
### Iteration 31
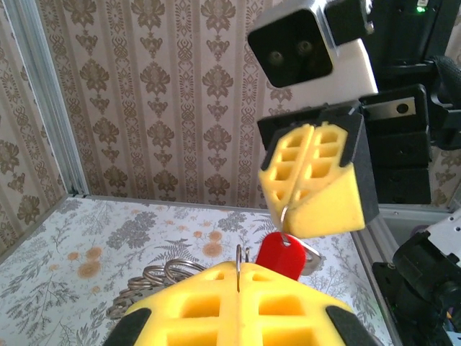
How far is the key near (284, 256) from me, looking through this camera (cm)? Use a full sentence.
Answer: The key near (284, 256) has a depth from the camera of 12.5cm.
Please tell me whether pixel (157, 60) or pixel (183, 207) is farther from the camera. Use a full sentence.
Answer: As for pixel (157, 60) and pixel (183, 207), the farther away is pixel (183, 207).
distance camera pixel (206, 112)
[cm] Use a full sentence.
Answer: Seen from the camera, pixel (206, 112) lies at a depth of 65.3cm.

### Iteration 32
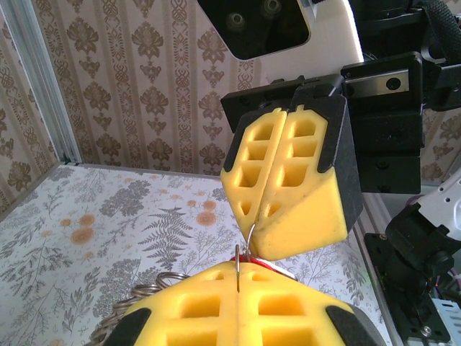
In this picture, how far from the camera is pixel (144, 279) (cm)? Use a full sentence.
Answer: From where the picture was taken, pixel (144, 279) is about 46.2cm away.
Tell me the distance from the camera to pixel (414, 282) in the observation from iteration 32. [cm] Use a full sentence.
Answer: Relative to the camera, pixel (414, 282) in the observation from iteration 32 sits at a depth of 43.5cm.
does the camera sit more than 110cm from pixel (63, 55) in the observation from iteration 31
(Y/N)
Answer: N

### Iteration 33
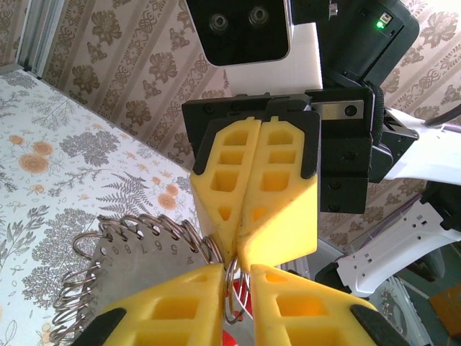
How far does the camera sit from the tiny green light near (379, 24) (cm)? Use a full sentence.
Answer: From where the picture was taken, the tiny green light near (379, 24) is about 18.2cm away.
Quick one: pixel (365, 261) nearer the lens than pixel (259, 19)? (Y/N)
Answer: N
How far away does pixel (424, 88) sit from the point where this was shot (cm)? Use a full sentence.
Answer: The range from the camera to pixel (424, 88) is 62.4cm.
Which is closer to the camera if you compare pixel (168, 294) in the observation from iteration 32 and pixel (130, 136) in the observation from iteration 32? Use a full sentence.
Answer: Of pixel (168, 294) in the observation from iteration 32 and pixel (130, 136) in the observation from iteration 32, the camera is closer to pixel (168, 294) in the observation from iteration 32.

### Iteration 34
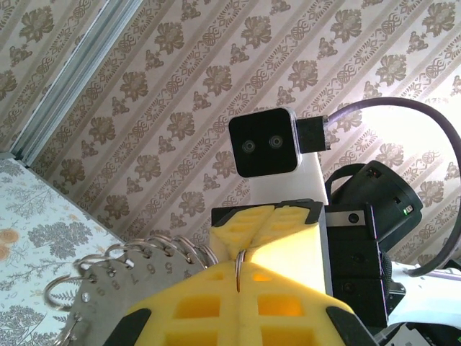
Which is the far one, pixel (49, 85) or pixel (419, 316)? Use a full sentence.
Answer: Measured from the camera, the farther of pixel (49, 85) and pixel (419, 316) is pixel (49, 85).
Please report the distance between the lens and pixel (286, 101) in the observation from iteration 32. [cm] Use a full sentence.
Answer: The estimated depth of pixel (286, 101) in the observation from iteration 32 from the camera is 14.2cm.
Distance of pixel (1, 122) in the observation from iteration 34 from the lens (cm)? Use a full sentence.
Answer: The distance between the lens and pixel (1, 122) in the observation from iteration 34 is 57.3cm.
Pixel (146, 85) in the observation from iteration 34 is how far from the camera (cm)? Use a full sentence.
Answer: The distance between the camera and pixel (146, 85) in the observation from iteration 34 comes out to 64.8cm.
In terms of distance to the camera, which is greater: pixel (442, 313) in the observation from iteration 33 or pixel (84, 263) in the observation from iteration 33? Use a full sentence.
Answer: Measured from the camera, the farther of pixel (442, 313) in the observation from iteration 33 and pixel (84, 263) in the observation from iteration 33 is pixel (442, 313) in the observation from iteration 33.
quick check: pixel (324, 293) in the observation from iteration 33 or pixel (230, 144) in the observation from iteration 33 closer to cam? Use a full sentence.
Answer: Weighing pixel (324, 293) in the observation from iteration 33 against pixel (230, 144) in the observation from iteration 33 for camera distance, the nearer is pixel (324, 293) in the observation from iteration 33.
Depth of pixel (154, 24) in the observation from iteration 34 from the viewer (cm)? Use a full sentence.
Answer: From the lens, pixel (154, 24) in the observation from iteration 34 is about 61.8cm away.
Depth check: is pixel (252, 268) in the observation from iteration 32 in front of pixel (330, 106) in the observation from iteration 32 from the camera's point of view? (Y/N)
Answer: Y
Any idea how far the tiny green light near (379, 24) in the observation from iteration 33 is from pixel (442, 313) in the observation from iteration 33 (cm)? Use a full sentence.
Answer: The segment joining the tiny green light near (379, 24) in the observation from iteration 33 and pixel (442, 313) in the observation from iteration 33 has a length of 371.2cm.
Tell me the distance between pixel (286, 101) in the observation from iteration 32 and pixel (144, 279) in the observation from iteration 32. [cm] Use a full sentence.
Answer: The vector from pixel (286, 101) in the observation from iteration 32 to pixel (144, 279) in the observation from iteration 32 has a length of 42.2cm.
